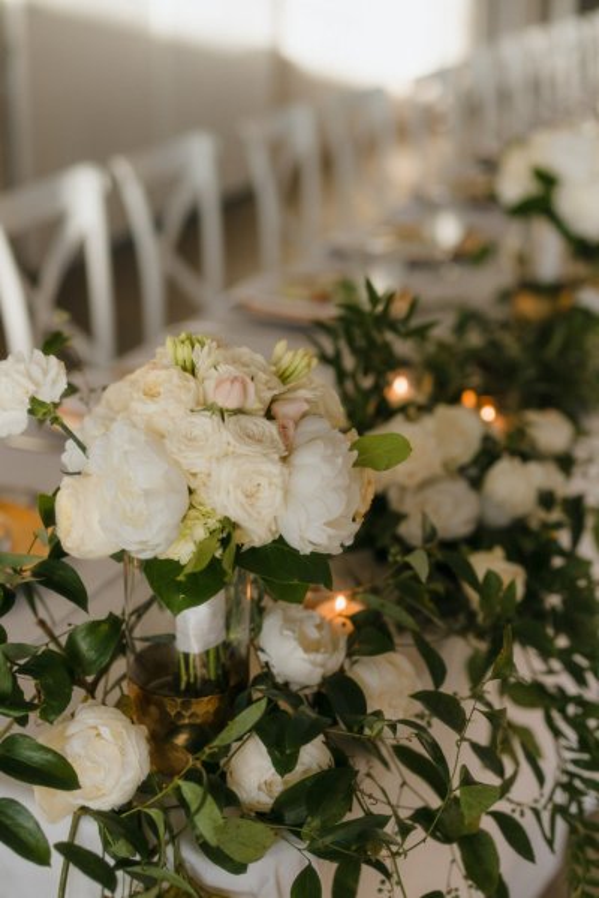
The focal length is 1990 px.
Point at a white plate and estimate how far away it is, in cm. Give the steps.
Position in the image: (286, 297)
Edges: (232, 297), (333, 300)
Span in the image = √((333 − 232)² + (300 − 297)²) = 101 px
True span ≈ 16.8 cm
Depth = focal length × true span / span in the image = 1990 × 16.8 / 101 = 331.0 cm
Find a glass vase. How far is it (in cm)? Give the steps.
Position in the image: (184, 664)
Edges: (171, 775), (237, 570)
Span in the image = √((237 − 171)² + (775 − 570)²) = 215 px
True span ≈ 18.8 cm
Depth = focal length × true span / span in the image = 1990 × 18.8 / 215 = 174.0 cm
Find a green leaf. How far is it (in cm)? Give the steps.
Position in the image: (286, 565)
Edges: (240, 556), (330, 573)
Span in the image = √((330 − 240)² + (573 − 556)²) = 92 px
True span ≈ 7.5 cm
Depth = focal length × true span / span in the image = 1990 × 7.5 / 92 = 162.2 cm
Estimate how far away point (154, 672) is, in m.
1.755
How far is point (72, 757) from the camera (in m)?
1.605
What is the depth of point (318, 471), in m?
1.574
